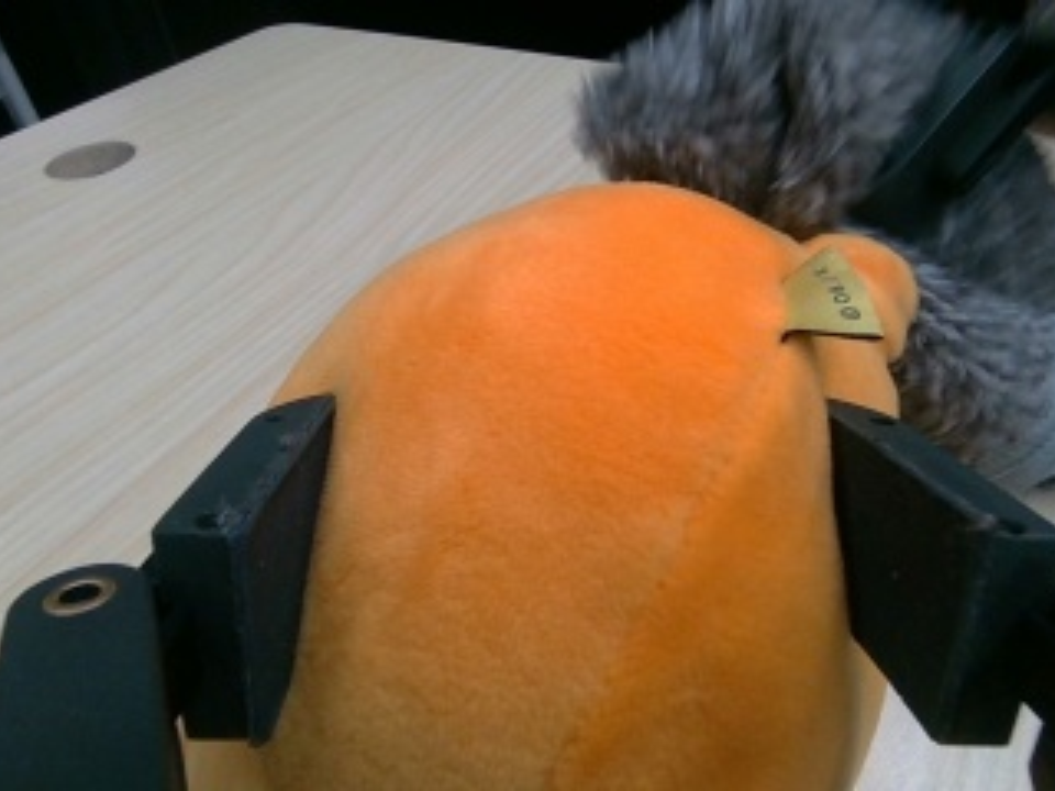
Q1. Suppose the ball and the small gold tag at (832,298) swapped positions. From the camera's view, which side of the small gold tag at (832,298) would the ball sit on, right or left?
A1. right

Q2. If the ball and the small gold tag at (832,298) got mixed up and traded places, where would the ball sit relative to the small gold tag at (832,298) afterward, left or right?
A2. right

